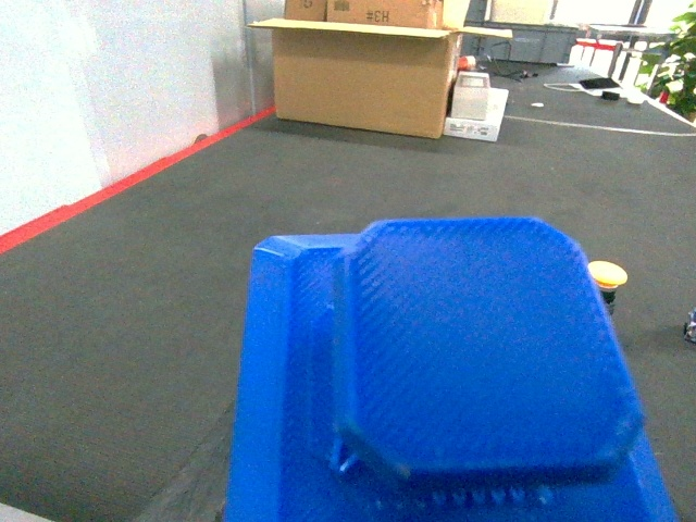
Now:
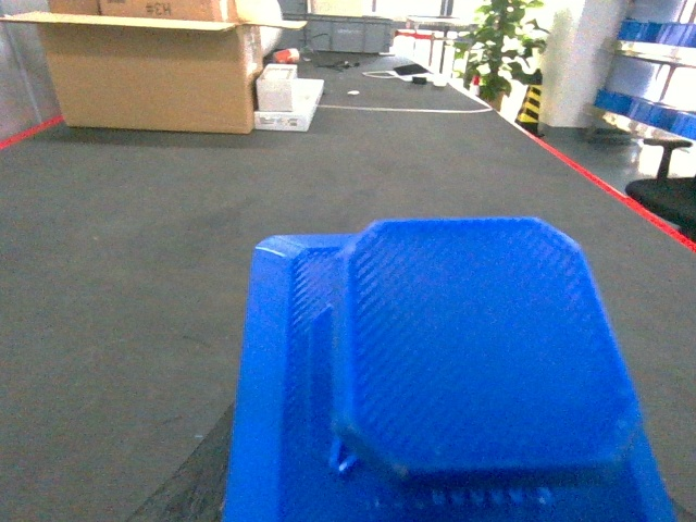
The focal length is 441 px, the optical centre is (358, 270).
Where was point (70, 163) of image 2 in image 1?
[284, 152]
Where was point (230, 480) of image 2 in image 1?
on the gripper
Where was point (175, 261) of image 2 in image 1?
hidden
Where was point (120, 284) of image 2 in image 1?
hidden
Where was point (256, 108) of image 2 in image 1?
[448, 114]
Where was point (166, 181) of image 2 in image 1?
[368, 177]
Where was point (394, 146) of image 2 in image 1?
[593, 165]
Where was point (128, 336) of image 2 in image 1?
hidden
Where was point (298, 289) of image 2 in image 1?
moved
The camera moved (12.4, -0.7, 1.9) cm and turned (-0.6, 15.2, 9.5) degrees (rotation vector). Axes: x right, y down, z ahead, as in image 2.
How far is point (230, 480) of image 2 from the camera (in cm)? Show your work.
Match in image 1: it moves with the camera, so can't triangulate
Depth by eye: about 7.0 cm
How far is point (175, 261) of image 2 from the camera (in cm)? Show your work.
Match in image 1: hidden, so can't triangulate
Depth by eye: about 59.7 cm
